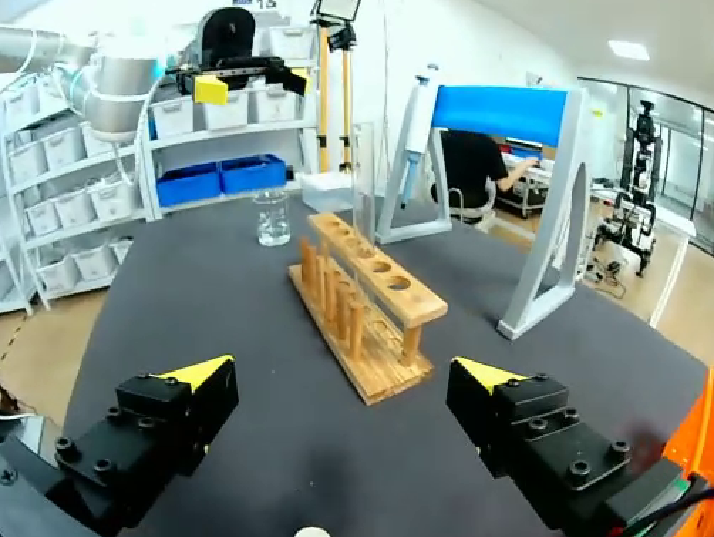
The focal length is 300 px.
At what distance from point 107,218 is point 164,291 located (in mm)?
1628

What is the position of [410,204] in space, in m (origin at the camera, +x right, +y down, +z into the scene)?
(0.132, -0.157, 0.722)

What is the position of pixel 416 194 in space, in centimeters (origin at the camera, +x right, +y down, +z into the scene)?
(61.8, -76.5, 301.8)

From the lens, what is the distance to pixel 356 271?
0.905 feet

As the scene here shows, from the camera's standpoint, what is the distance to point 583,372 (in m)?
0.24

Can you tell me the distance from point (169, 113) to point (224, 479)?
6.330 feet

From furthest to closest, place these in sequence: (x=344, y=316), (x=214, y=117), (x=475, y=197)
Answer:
(x=475, y=197), (x=214, y=117), (x=344, y=316)

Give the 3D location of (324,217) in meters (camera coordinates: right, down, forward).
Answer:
(-0.042, -0.067, 0.386)

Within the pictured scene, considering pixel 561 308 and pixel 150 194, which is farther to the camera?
pixel 150 194

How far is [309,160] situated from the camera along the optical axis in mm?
2330

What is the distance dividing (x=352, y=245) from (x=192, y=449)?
276 mm

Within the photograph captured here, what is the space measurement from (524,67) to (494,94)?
4.29 meters

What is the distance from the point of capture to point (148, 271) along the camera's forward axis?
0.42m

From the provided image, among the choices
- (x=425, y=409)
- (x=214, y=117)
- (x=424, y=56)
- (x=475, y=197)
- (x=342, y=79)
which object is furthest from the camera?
(x=424, y=56)

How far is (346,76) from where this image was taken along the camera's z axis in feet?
6.02

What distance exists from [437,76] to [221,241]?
1.577 ft

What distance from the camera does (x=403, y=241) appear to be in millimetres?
529

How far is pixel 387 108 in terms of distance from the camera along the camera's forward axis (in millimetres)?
2491

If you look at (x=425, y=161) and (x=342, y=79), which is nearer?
(x=342, y=79)

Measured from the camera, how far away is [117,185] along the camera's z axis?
1308 millimetres

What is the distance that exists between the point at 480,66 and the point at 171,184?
11.121ft

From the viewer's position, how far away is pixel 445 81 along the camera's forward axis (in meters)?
2.63

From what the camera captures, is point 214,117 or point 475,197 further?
point 475,197
